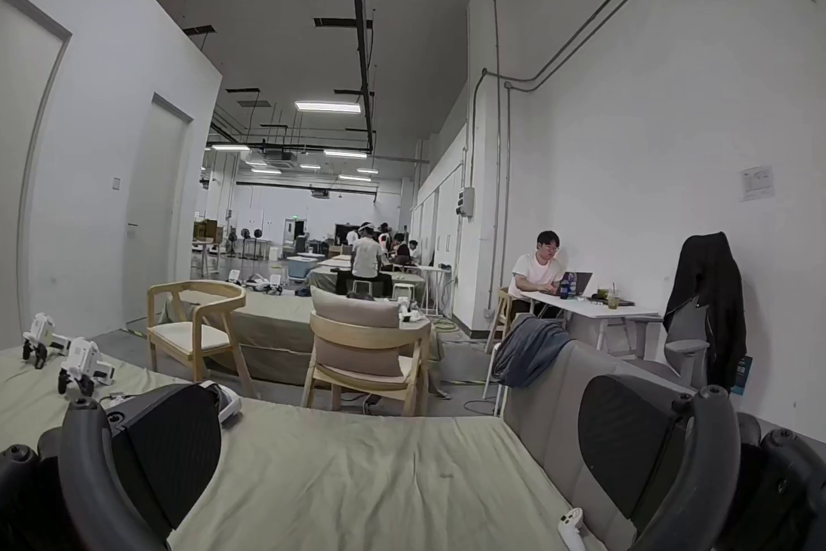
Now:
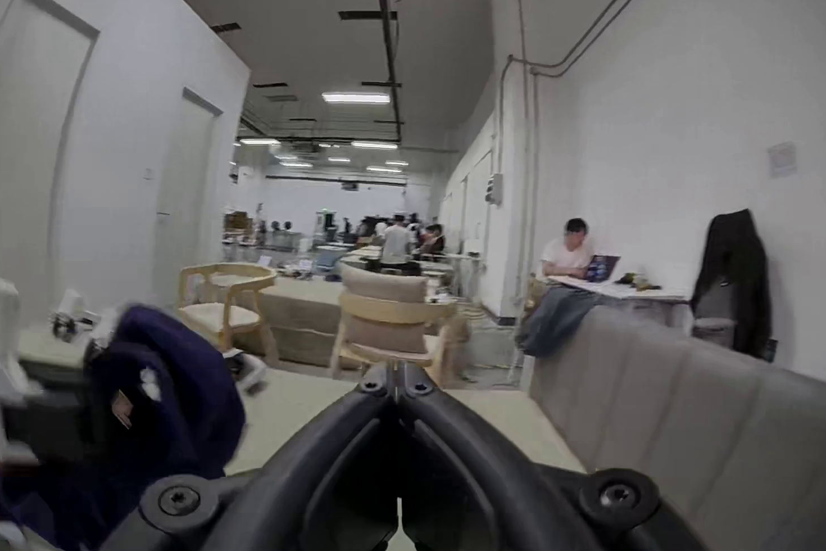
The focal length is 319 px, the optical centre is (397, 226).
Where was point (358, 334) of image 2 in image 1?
[331, 358]
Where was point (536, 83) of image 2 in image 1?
[510, 97]
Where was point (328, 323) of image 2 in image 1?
[301, 342]
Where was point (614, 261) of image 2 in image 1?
[586, 277]
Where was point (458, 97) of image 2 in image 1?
[431, 107]
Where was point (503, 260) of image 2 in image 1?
[475, 273]
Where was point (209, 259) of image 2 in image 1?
[178, 274]
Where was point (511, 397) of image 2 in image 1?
[487, 425]
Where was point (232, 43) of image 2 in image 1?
[205, 46]
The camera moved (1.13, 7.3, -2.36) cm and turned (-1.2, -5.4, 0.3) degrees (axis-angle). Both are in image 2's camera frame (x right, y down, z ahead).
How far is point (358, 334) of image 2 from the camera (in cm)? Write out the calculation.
Same point in image 1: (331, 358)
Lens distortion: too large to triangulate
Depth: about 143.7 cm
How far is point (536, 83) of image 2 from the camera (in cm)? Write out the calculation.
Same point in image 1: (510, 97)
Lens distortion: too large to triangulate
Depth: about 357.8 cm
